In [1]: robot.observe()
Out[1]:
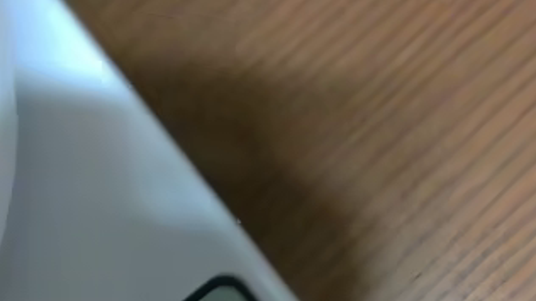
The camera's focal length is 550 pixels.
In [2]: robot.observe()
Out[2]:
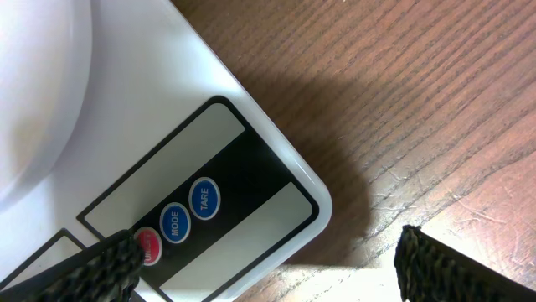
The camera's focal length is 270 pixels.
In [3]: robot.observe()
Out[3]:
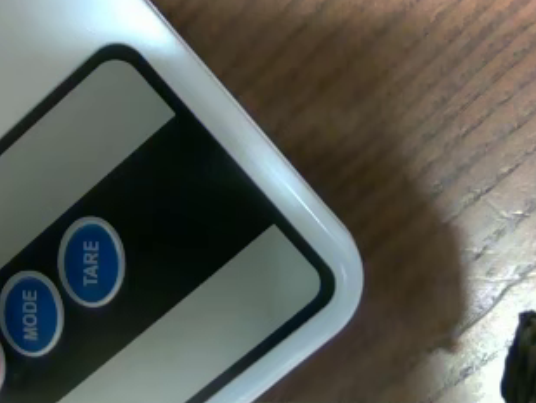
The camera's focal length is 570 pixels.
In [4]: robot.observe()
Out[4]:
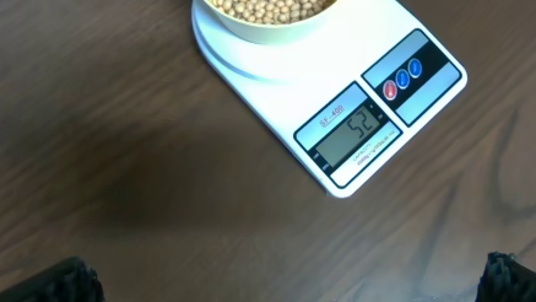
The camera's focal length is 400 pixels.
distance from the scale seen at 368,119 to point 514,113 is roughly 0.13 metres
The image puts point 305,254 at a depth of 0.29 metres.
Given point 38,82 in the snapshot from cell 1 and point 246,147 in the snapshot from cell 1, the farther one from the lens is point 246,147 in the snapshot from cell 1.
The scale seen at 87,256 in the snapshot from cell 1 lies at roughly 0.10 metres from the camera.
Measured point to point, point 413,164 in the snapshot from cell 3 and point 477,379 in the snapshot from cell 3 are 0.04 metres apart.
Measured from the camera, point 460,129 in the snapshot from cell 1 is 0.13 metres away.
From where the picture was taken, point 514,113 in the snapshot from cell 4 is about 0.32 metres away.
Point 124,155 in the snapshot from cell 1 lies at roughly 0.10 metres from the camera.
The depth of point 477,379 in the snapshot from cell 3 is 0.12 metres.
